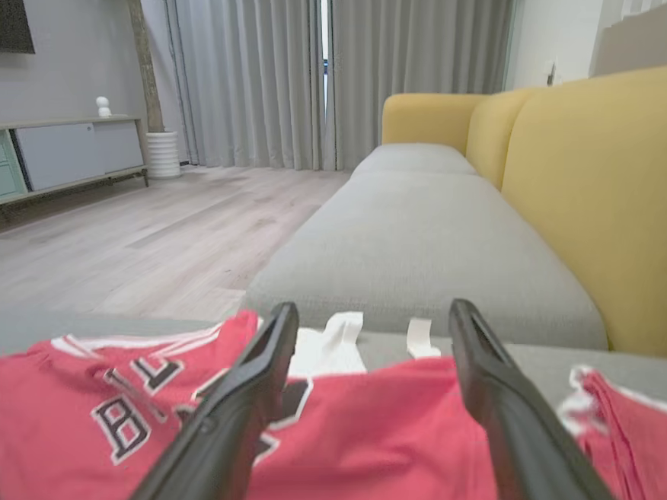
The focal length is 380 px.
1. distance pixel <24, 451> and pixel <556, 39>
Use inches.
Around 92.9in, point to point.
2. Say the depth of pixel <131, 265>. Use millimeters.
It's about 1550mm away.
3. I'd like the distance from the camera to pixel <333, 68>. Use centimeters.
It's 336.9cm away.
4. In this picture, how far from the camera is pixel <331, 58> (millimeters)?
I'd say 3357mm.
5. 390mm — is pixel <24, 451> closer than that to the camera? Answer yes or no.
Yes
